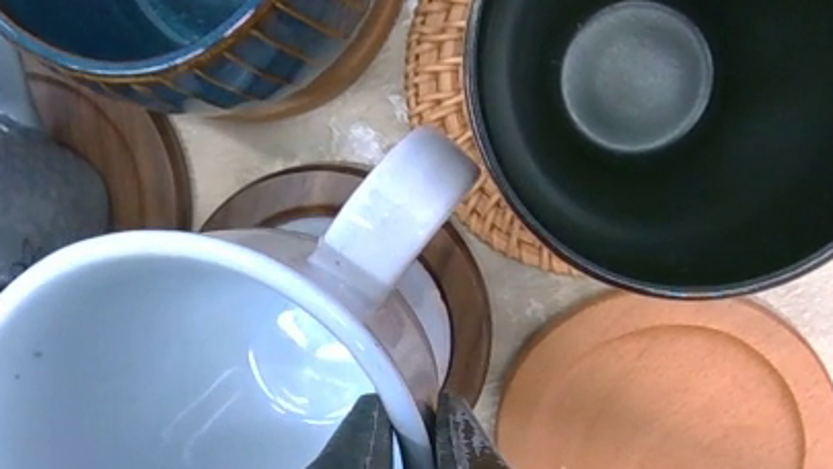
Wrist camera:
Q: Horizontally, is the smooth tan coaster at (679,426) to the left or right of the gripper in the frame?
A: Right.
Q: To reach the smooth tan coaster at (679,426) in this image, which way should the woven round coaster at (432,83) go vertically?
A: Down.
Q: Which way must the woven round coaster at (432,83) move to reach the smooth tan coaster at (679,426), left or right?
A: Right.
